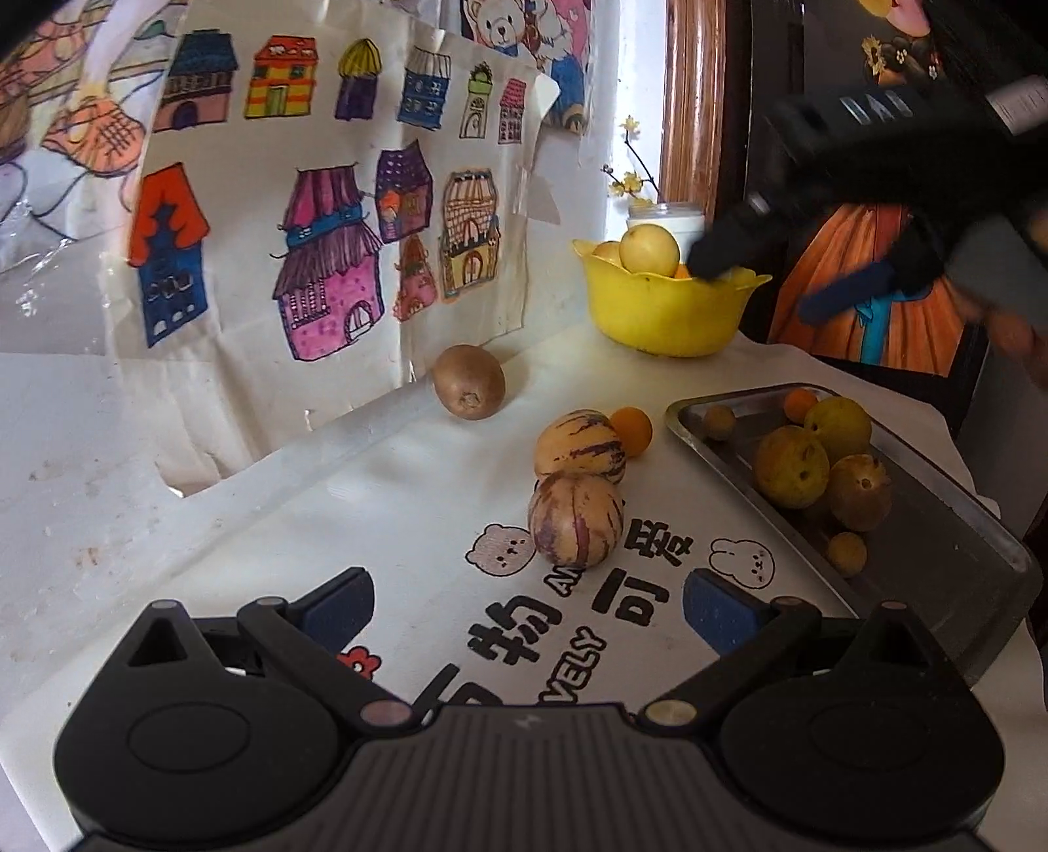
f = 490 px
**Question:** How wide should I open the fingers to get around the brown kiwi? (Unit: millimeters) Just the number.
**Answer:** 52

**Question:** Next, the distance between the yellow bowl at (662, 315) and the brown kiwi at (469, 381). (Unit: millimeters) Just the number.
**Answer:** 215

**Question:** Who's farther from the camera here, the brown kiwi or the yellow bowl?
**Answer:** yellow bowl

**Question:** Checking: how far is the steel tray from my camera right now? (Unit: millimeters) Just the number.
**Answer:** 262

